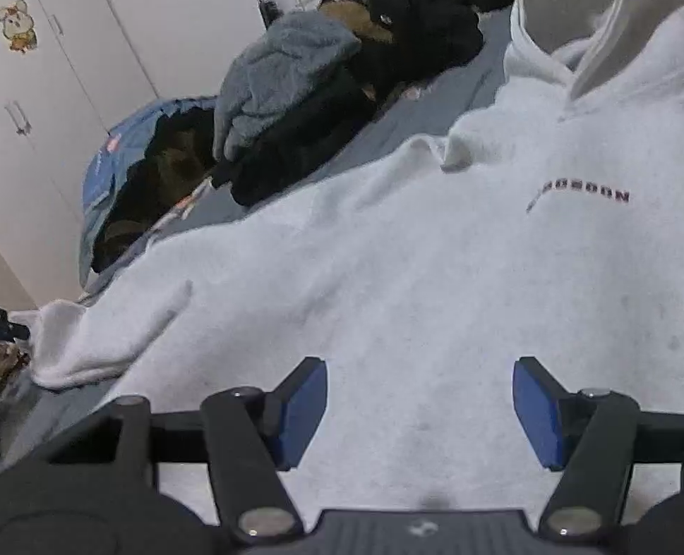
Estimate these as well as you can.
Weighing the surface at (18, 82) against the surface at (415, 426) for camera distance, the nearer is the surface at (415, 426).
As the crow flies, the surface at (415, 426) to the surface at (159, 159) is 1.07 metres.
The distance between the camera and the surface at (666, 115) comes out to 0.28 metres.
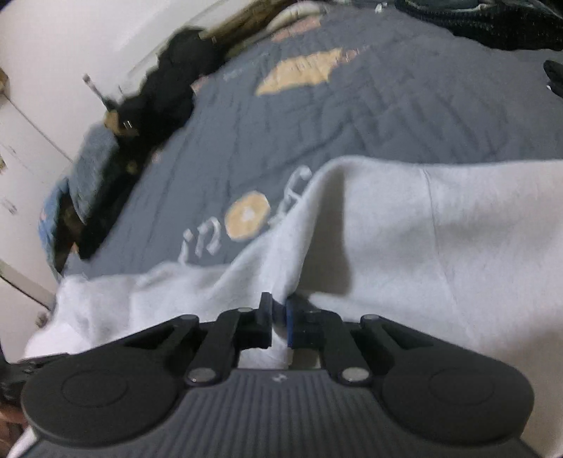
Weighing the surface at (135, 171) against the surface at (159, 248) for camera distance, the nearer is the surface at (159, 248).
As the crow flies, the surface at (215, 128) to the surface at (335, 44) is 0.37 metres.
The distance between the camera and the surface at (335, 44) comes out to 0.51 metres.
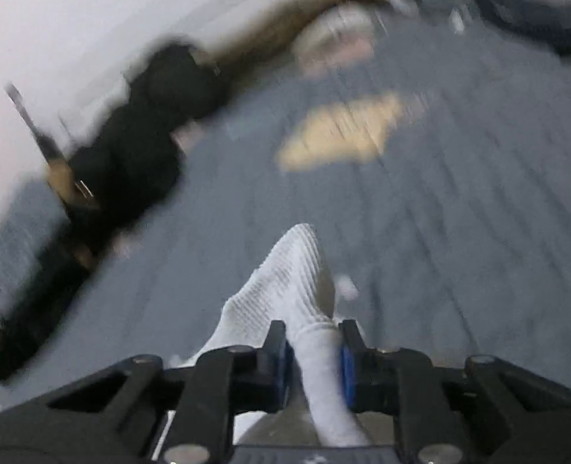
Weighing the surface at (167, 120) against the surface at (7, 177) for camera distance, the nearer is the surface at (167, 120).
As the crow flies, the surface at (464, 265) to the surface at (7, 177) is 2.34 metres.
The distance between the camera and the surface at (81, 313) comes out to 0.63 metres.
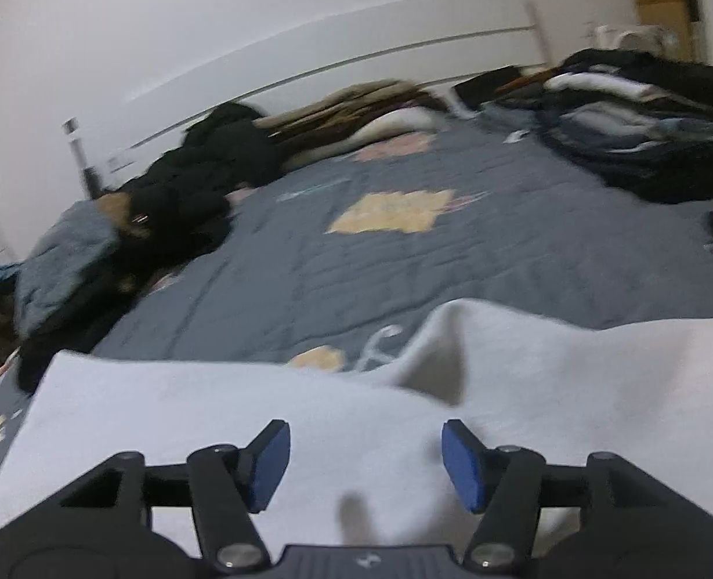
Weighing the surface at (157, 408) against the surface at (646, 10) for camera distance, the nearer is the surface at (157, 408).
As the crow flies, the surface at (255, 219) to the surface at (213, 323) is 0.43 metres.
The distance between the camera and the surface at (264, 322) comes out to 0.50 metres.
